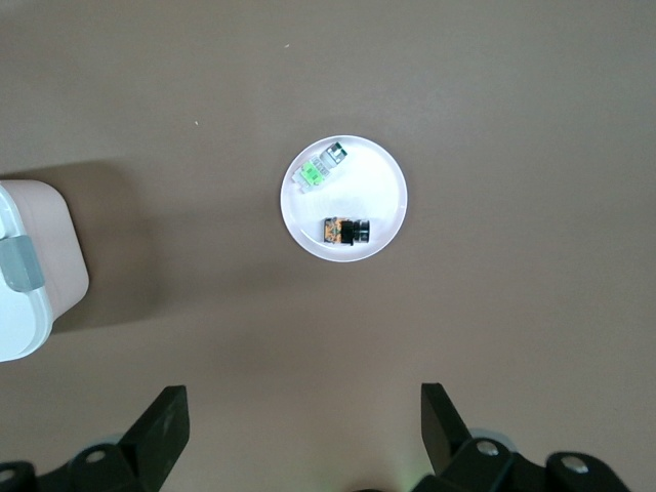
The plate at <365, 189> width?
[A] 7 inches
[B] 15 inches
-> A
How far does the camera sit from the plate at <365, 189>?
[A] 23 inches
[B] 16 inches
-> A
